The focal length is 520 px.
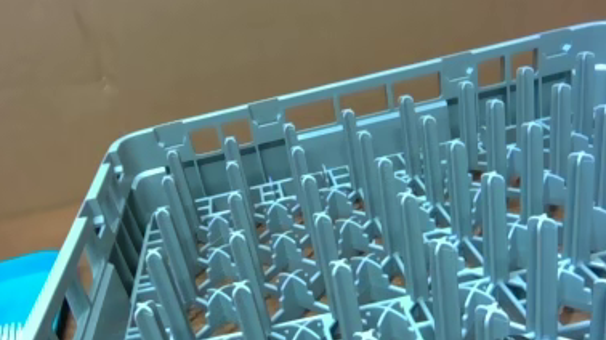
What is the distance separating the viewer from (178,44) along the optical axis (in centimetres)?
56.4

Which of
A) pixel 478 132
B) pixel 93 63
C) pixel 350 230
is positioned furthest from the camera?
pixel 93 63

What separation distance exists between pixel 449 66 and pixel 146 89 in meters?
0.323

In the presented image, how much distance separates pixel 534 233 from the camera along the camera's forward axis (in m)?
0.278

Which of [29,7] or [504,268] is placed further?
[29,7]

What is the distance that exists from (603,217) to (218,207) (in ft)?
1.037

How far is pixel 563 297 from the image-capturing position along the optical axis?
0.325 meters

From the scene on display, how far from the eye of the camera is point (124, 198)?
1.450ft

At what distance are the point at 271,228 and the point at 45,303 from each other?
218 millimetres

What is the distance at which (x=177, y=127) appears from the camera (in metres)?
0.494

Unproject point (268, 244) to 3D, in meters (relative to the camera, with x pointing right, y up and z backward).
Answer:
(-0.031, -0.065, -0.455)

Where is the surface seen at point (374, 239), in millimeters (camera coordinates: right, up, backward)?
(57, -58, -441)

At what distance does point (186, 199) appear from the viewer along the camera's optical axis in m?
0.486

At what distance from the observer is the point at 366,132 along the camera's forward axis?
19.08 inches

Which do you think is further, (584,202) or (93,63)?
(93,63)

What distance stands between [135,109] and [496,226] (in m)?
0.416

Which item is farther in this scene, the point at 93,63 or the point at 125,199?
the point at 93,63

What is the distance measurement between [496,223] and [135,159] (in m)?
0.323

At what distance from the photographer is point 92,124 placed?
58.8 cm

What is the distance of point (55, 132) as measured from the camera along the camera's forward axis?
23.10 inches

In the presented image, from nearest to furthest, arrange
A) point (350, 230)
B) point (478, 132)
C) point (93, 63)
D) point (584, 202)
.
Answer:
point (584, 202), point (350, 230), point (478, 132), point (93, 63)

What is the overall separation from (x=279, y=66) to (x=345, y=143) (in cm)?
14.4

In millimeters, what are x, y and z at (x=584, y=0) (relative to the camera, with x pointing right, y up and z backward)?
(305, 186, -606)
